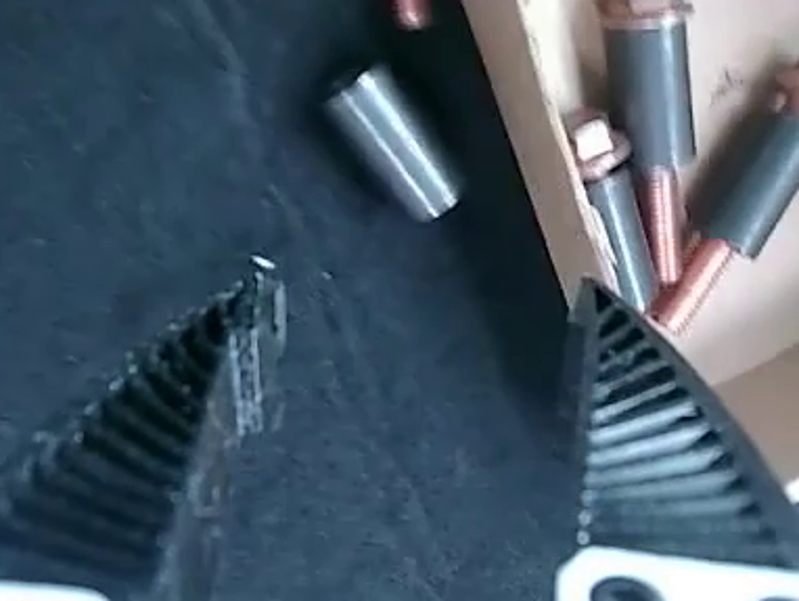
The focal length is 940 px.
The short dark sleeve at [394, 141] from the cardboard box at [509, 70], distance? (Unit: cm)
About 3.0 centimeters, straight-line.

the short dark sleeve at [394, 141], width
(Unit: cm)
I'd say 1.6 centimeters.

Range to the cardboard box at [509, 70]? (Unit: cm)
20.6 centimeters, roughly.

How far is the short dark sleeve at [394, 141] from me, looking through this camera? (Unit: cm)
Looks like 20.5 centimeters.

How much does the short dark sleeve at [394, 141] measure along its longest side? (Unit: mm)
around 38 millimeters

